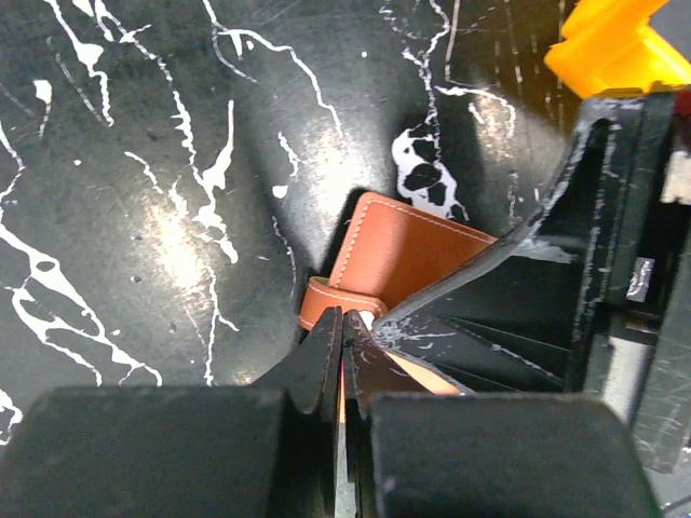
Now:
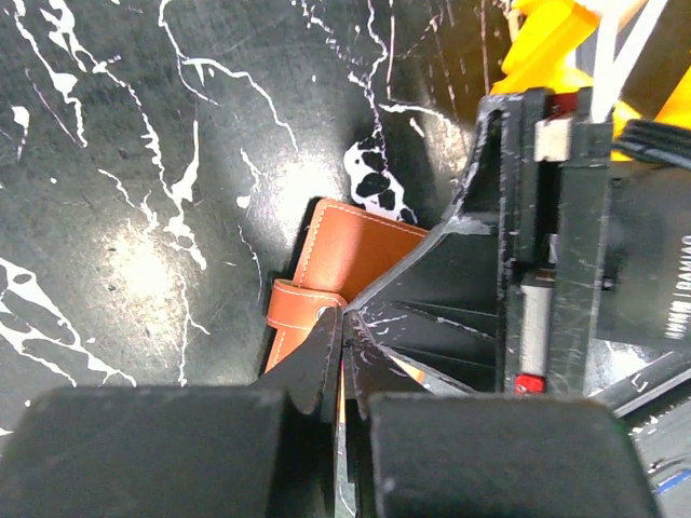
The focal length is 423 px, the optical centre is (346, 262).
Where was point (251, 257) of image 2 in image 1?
[285, 252]
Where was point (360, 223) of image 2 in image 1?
[406, 222]
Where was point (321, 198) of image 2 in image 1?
[364, 190]
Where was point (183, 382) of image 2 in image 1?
[207, 379]
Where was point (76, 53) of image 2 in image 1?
[101, 19]
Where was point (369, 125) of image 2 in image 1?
[423, 110]
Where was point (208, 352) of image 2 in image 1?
[236, 349]
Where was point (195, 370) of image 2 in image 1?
[222, 367]
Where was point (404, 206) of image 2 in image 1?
[455, 202]
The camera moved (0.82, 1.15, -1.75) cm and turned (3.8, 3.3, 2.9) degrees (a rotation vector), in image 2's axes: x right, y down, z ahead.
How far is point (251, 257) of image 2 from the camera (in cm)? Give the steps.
In image 1: (285, 252)
Lens distortion: small
Without the rotation = (285, 252) rotated by (-3.8, -3.3, -2.9) degrees = (260, 284)
Parallax in y = 284 - 257 = 27 px
Pixels from centre = 284 - 262 = 22 px
Depth = (focal length * move down - pixels from centre * move ahead) / parallax = (423 * 1.15 - 22 * (-1.75)) / 27 = (486.45 - (-38.5)) / 27 = 524.95 / 27 = 19.4 cm
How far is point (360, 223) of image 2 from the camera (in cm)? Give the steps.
In image 1: (406, 222)
Lens distortion: small
Without the rotation = (406, 222) rotated by (-3.8, -3.3, -2.9) degrees = (380, 248)
Parallax in y = 248 - 223 = 25 px
Pixels from centre = 248 - 262 = -14 px
Depth = (focal length * move down - pixels from centre * move ahead) / parallax = (423 * 1.15 - (-14) * (-1.75)) / 25 = (486.45 - 24.5) / 25 = 461.95 / 25 = 18.5 cm
